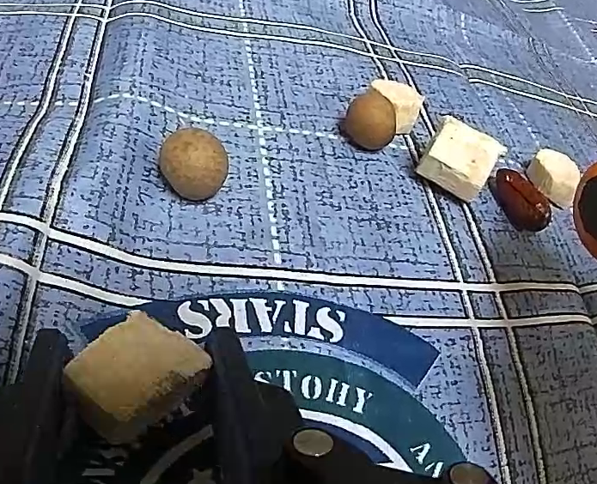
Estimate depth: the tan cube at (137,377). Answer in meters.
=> 0.093
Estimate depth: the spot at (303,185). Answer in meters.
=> 0.165
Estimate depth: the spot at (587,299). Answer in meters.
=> 0.174
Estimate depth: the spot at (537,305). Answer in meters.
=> 0.164
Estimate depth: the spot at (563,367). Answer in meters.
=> 0.151
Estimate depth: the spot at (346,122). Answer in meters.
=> 0.185
